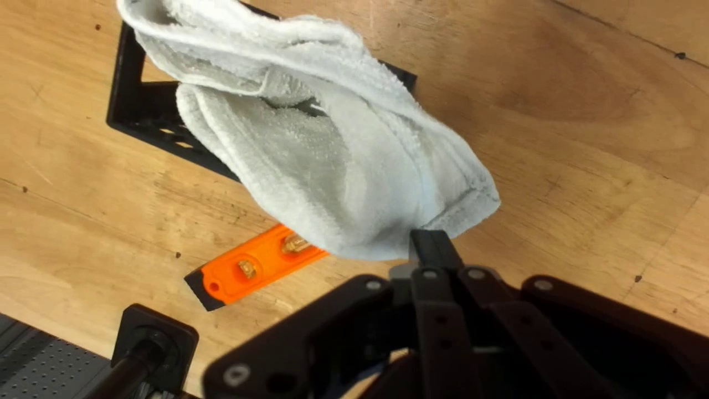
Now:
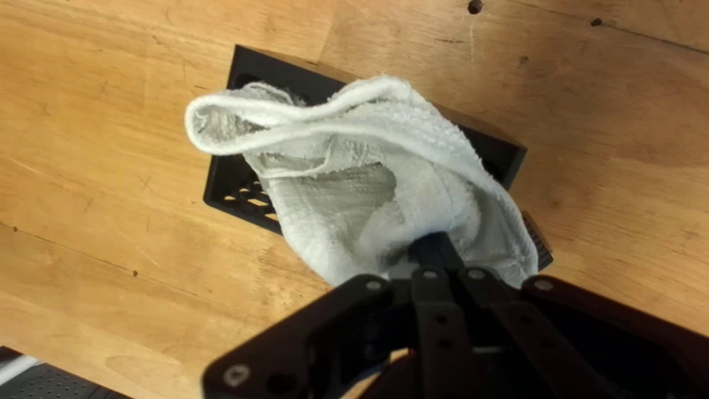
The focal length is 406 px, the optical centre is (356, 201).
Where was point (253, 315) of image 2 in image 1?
[148, 240]
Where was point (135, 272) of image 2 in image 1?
[25, 189]
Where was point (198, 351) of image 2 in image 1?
[90, 275]
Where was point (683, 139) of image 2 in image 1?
[553, 93]
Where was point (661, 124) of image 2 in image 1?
[535, 78]
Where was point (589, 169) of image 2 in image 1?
[471, 115]
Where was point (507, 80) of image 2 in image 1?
[401, 19]
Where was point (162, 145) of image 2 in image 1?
[56, 53]
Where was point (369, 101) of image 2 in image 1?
moved
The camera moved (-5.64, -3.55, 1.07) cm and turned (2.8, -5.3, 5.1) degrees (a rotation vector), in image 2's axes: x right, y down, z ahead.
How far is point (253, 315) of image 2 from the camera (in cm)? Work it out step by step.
Match in image 1: (148, 240)
Lens distortion: small
With the camera's turn undone = (148, 240) rotated by (-2.8, 5.3, -5.1) degrees = (197, 274)
Parallax in x = 197 - 253 = -56 px
Pixels from centre = 197 - 356 = -159 px
Depth = (focal length · move right - pixels from centre · move ahead) / parallax = (406 · (-5.64) - (-159) · 1.07) / (-56) = (-2289.84 - (-170.13)) / (-56) = -2119.71 / (-56) = 37.9 cm
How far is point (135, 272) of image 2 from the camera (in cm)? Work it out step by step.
Match in image 1: (25, 189)
Lens distortion: small
With the camera's turn undone = (25, 189) rotated by (-2.8, 5.3, -5.1) degrees = (84, 235)
Parallax in x = 84 - 135 = -51 px
Pixels from centre = 84 - 356 = -272 px
Depth = (focal length · move right - pixels from centre · move ahead) / parallax = (406 · (-5.64) - (-272) · 1.07) / (-51) = (-2289.84 - (-291.04)) / (-51) = -1998.8 / (-51) = 39.2 cm
